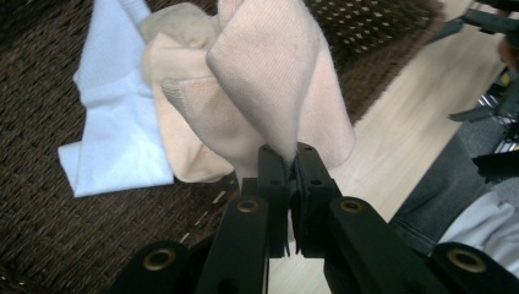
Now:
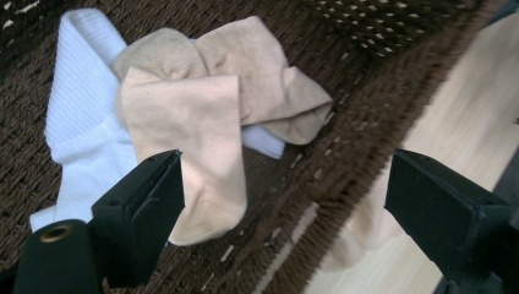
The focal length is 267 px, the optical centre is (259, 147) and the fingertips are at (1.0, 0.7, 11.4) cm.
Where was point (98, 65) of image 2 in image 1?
[128, 26]
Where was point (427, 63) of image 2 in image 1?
[389, 61]
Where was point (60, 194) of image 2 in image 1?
[85, 132]
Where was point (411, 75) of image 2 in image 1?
[377, 69]
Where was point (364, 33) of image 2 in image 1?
[347, 32]
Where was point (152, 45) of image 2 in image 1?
[176, 16]
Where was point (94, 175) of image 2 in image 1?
[114, 120]
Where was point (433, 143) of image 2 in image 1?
[389, 129]
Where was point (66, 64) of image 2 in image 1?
[102, 21]
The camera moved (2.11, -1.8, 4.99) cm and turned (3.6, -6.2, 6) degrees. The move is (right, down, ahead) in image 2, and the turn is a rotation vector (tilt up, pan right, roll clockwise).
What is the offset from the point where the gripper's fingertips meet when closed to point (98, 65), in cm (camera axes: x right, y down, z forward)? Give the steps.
Match in image 1: (128, 26)
Lens distortion: small
With the camera's turn undone = (128, 26) rotated by (-3.6, 6.2, -6) degrees = (155, 62)
Parallax in x = 155 − 98 = 57 px
Pixels from centre = 155 − 259 = -104 px
Depth = (focal length × move right − pixels from centre × move ahead) / parallax = (267 × 2.11 − (-104) × 4.99) / 57 = (563.37 − (-518.96)) / 57 = 1082.33 / 57 = 19.0 cm
Right of the camera ≈ -11.7 cm
Down from the camera ≈ -5.9 cm
From the fingertips = (right, down, depth) − fingertips = (-11.7, -5.9, 19.0) − (1.0, 0.7, 11.4) = (-12.7, -6.6, 7.6) cm
Between the fingers? no
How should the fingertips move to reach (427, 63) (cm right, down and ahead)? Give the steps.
Match in image 1: (389, 61)
Lens distortion: small
With the camera's turn undone = (389, 61) rotated by (-3.6, 6.2, -6) degrees = (414, 60)
Parallax in x = 414 − 427 = -13 px
Pixels from centre = 414 − 259 = 155 px
Depth = (focal length × move right − pixels from centre × move ahead) / parallax = (267 × 2.11 − 155 × 4.99) / (-13) = (563.37 − 773.45) / (-13) = -210.08 / (-13) = 16.2 cm
Right of the camera = (x − centre x) × depth / focal length = (427 − 259) × 16.2 / 267 = 10.2 cm
Down from the camera = (y − centre y) × depth / focal length = (63 − 147) × 16.2 / 267 = -5.1 cm
From the fingertips = (right, down, depth) − fingertips = (10.2, -5.1, 16.2) − (1.0, 0.7, 11.4) = (9.2, -5.8, 4.8) cm
Between the fingers? no
